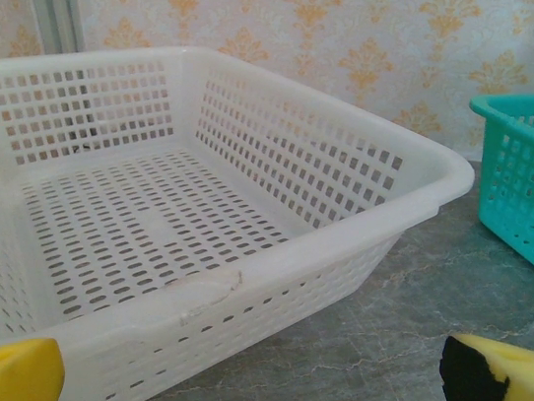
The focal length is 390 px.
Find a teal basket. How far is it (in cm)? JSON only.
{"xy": [520, 207], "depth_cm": 29.5}
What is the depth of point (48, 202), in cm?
34.0
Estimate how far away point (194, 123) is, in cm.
43.8
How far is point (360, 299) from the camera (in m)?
0.262
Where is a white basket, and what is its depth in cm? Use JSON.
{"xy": [102, 177], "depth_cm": 37.9}
